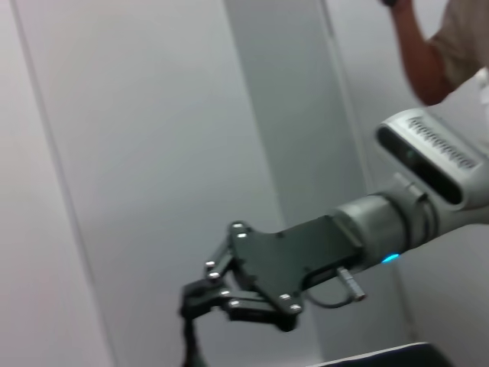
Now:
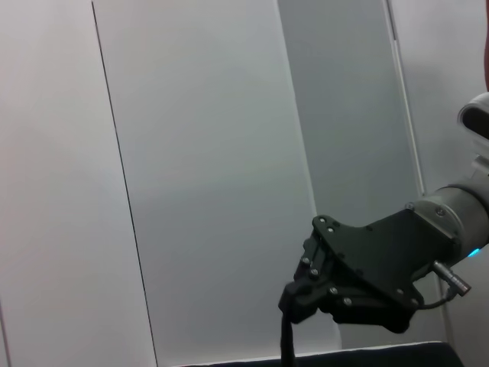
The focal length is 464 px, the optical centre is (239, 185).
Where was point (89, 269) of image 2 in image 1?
[34, 308]
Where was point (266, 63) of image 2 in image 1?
[217, 64]
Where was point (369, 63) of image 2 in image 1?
[309, 61]
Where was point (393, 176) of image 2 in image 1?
[341, 174]
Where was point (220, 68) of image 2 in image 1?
[167, 70]
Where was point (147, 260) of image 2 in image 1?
[99, 288]
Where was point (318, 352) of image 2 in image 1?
out of view
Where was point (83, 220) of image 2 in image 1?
[23, 251]
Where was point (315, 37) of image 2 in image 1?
[253, 36]
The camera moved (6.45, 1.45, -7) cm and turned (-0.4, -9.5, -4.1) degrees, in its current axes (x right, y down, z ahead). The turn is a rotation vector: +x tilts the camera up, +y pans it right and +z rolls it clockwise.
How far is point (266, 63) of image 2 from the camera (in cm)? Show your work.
Match in image 1: (217, 64)
Lens distortion: small
With the camera's turn undone = (217, 64) rotated by (0.4, 9.5, 4.1) degrees = (303, 61)
Parallax in x = 303 − 266 = 37 px
Pixels from centre = 303 − 239 = 64 px
Depth = (focal length × move right − pixels from centre × move ahead) / parallax = (464 × 6.45 − 64 × (-7)) / 37 = (2992.8 − (-448)) / 37 = 3440.8 / 37 = 93.0 cm
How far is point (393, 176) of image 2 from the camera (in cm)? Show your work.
Match in image 1: (341, 174)
Lens distortion: small
With the camera's turn undone = (341, 174) rotated by (0.4, 9.5, 4.1) degrees = (426, 181)
Parallax in x = 426 − 393 = 33 px
Pixels from centre = 426 − 239 = 187 px
Depth = (focal length × move right − pixels from centre × move ahead) / parallax = (464 × 6.45 − 187 × (-7)) / 33 = (2992.8 − (-1309)) / 33 = 4301.8 / 33 = 130.4 cm
